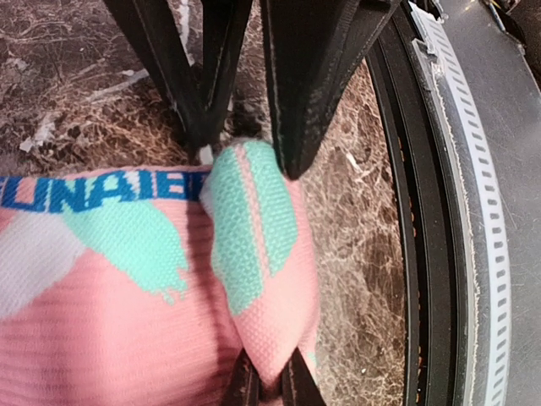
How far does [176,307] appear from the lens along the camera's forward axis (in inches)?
3.17

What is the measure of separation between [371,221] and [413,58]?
5.76 inches

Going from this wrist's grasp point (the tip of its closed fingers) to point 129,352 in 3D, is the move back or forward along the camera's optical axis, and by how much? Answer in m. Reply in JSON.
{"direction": "back", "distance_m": 0.022}

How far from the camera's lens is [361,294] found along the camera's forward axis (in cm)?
12.3

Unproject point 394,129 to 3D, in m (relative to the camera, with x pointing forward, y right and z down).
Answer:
(0.156, 0.077, -0.044)

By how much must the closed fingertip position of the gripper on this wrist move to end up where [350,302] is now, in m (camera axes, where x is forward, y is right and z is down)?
(0.030, 0.036, -0.008)

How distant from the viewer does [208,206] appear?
80 millimetres

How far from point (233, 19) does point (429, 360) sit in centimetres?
19.2

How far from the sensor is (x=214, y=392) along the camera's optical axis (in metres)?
0.081

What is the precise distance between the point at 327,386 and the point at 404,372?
4.8cm

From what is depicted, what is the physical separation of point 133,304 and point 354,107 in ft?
0.460

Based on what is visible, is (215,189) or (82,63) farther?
(82,63)

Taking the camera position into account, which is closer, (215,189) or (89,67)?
(215,189)

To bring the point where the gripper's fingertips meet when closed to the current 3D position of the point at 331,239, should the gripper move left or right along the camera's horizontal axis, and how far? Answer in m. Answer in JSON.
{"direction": "right", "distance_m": 0.028}

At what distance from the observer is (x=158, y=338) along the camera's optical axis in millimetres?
75

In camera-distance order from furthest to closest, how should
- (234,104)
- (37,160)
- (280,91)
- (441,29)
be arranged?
(441,29)
(234,104)
(37,160)
(280,91)

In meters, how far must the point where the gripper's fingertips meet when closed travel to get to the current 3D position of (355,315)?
0.049

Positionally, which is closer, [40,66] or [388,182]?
[40,66]

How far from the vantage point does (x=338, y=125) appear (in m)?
0.141

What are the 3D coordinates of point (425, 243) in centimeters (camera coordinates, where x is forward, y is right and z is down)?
(14.4, 9.0, 2.2)

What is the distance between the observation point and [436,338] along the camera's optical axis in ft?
0.434

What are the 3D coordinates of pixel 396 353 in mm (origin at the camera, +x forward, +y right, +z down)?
(122, 67, 75)

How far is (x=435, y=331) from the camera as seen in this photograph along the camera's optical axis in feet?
0.437

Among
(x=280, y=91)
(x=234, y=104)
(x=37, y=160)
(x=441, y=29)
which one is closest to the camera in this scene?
(x=280, y=91)

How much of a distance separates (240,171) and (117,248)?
0.135ft

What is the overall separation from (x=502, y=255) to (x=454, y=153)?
8.9 cm

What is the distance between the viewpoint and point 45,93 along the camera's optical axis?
96 millimetres
